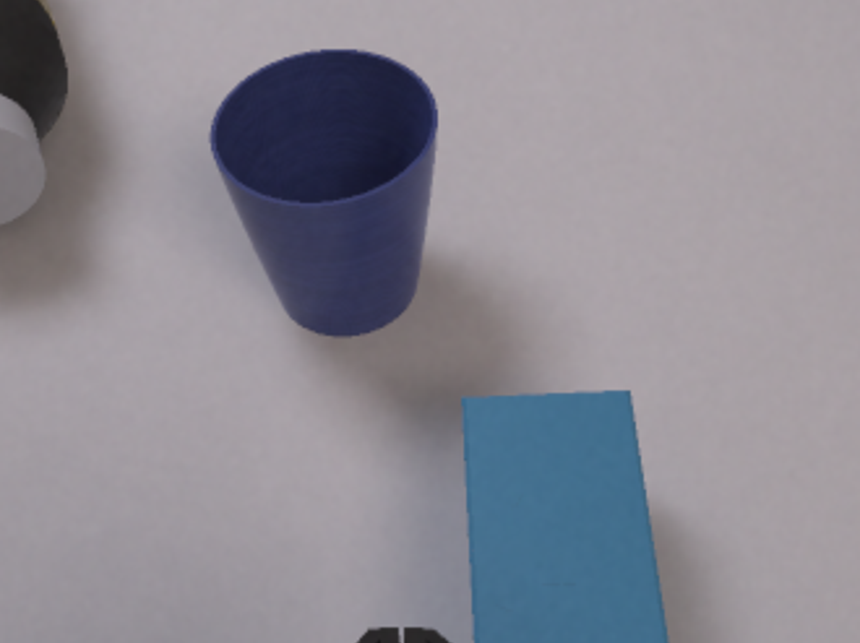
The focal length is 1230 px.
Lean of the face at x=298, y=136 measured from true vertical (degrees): 8 degrees
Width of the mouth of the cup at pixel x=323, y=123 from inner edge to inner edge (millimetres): 43 mm
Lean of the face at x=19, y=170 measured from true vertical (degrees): 0 degrees
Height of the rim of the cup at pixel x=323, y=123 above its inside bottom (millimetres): 42 mm
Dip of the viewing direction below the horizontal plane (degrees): 51 degrees
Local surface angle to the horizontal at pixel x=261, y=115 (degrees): 83 degrees
